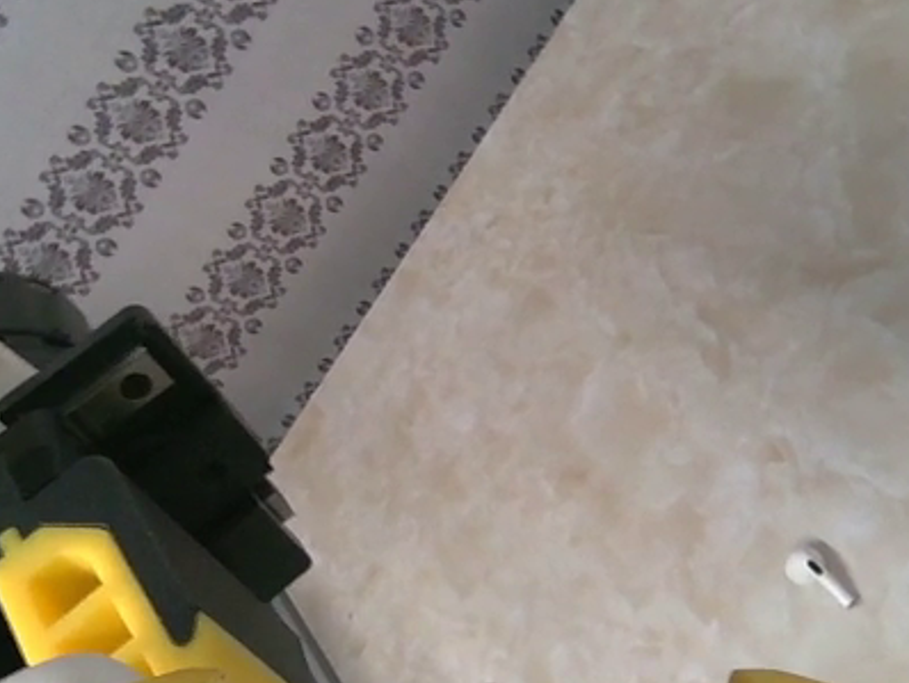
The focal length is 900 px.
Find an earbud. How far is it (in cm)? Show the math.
Location: (816, 560)
Opposite edges: (791, 554), (850, 583)
Size in the image = sqrt((850 - 791)^2 + (583 - 554)^2) = 66 px
Actual size ≈ 2.7 cm
Depth = focal length * actual size / size in the image = 900 * 2.7 / 66 = 36.8 cm
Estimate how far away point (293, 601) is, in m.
0.626
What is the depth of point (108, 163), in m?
0.635
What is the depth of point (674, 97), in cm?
57.3
